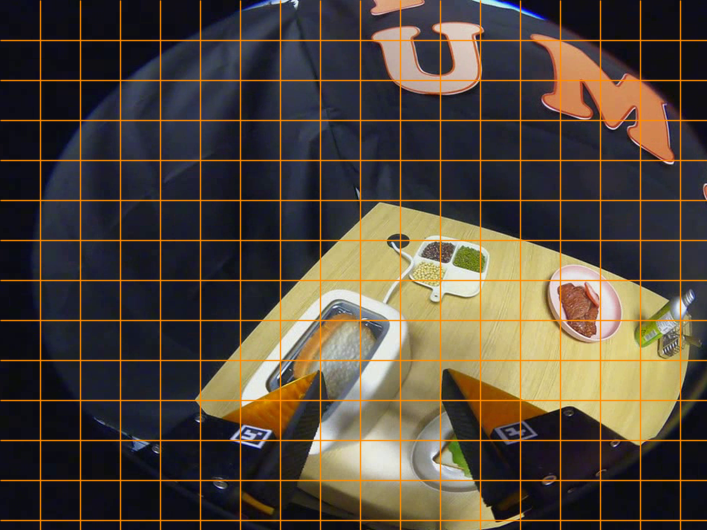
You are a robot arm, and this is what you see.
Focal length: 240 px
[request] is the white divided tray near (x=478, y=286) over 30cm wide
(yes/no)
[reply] No.
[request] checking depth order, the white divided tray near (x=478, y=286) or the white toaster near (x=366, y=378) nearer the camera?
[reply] The white toaster.
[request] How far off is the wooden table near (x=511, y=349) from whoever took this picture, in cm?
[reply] Approximately 36.7cm.
